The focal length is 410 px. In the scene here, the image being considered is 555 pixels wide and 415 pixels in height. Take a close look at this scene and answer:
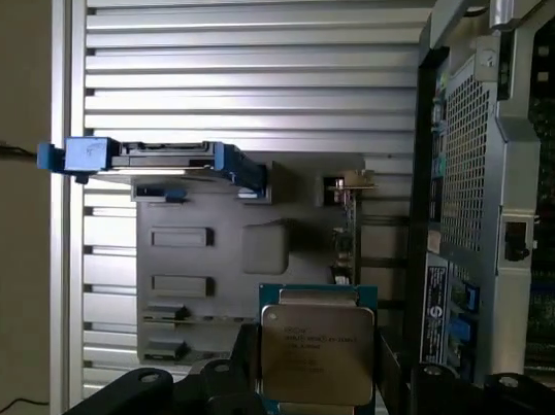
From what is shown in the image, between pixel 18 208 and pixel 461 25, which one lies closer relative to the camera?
pixel 461 25

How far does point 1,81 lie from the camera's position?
135.4cm

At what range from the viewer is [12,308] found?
1.336 metres

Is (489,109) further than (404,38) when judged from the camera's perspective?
No

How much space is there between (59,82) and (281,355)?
15.33 inches

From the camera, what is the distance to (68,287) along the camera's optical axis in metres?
0.415

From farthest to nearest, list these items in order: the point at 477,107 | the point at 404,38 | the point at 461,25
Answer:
the point at 404,38 → the point at 461,25 → the point at 477,107

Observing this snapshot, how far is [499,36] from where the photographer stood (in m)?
0.214

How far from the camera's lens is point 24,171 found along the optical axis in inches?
52.39

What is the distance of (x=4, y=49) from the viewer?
4.434 ft

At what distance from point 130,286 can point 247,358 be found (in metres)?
0.318

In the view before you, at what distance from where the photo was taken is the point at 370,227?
1.230 feet

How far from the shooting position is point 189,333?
1.261 feet

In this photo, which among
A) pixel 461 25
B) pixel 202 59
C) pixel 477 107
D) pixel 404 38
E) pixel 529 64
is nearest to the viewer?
pixel 529 64

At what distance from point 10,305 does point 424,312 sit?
143.6cm

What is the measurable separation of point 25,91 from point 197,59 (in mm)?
1227

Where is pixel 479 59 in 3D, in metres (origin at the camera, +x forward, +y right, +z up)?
(0.215, 0.107, 0.079)

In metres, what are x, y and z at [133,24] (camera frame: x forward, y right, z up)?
(0.400, -0.139, 0.177)

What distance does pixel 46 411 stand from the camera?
51.77 inches

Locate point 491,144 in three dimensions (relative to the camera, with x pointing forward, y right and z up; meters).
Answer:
(0.215, 0.114, 0.034)

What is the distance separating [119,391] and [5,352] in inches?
62.55

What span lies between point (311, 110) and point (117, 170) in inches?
7.79

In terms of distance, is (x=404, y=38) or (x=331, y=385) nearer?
(x=331, y=385)
